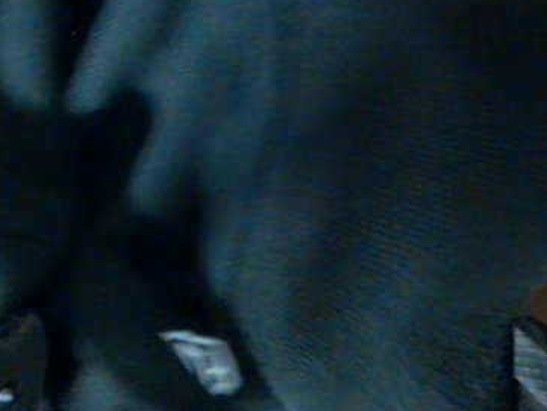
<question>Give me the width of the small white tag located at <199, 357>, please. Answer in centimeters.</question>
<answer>around 1.0 centimeters</answer>
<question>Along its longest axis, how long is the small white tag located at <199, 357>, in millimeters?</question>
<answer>around 19 millimeters</answer>
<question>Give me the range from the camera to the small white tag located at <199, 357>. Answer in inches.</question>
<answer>around 4.3 inches</answer>
